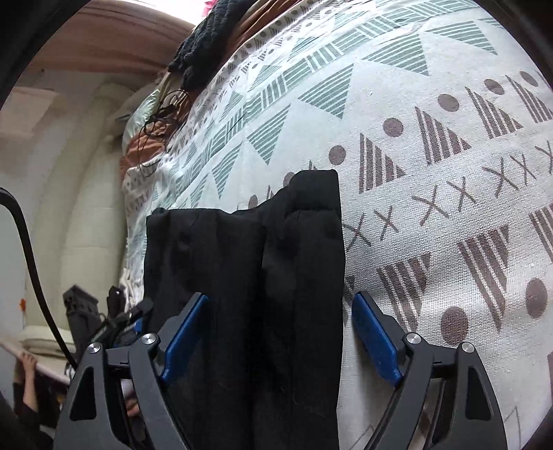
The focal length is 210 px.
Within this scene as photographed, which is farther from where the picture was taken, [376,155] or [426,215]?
[376,155]

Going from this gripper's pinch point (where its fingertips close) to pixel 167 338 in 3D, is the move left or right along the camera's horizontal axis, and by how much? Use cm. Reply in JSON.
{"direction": "left", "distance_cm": 4.8}

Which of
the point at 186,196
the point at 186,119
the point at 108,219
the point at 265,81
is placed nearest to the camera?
the point at 265,81

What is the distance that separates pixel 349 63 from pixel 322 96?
48 millimetres

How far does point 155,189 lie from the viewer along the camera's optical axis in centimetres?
55.2

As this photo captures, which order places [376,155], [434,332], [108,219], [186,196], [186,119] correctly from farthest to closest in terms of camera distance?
[108,219], [186,119], [186,196], [376,155], [434,332]

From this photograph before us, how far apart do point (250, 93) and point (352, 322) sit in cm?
32.8

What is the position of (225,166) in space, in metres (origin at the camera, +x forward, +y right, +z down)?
(0.262, -0.069, -0.092)

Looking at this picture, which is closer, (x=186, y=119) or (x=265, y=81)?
(x=265, y=81)

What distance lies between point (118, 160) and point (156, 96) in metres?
0.48

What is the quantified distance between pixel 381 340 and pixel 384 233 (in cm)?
5.8

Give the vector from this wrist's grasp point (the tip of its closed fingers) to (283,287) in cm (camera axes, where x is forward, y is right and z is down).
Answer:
(0.3, 0.2, -0.5)

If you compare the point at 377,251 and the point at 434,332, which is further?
the point at 377,251

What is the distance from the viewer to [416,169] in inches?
3.90

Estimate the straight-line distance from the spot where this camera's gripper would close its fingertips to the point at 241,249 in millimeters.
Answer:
40

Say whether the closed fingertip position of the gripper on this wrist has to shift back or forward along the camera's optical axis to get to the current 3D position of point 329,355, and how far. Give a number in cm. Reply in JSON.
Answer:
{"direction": "back", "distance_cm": 2.8}

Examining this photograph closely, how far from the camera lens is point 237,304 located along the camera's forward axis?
0.13m

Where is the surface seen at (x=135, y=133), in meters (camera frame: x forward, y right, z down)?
(0.698, -0.620, -0.452)

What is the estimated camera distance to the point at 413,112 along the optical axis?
102 millimetres

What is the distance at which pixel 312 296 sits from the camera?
0.371ft

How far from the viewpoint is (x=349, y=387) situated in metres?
0.10

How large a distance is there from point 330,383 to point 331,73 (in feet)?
0.83

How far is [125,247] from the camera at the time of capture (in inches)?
35.50

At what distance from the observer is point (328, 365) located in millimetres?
100

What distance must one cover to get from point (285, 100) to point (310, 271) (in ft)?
0.63

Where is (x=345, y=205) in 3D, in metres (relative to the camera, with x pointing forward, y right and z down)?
(0.129, 0.042, -0.020)

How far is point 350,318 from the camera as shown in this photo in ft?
0.36
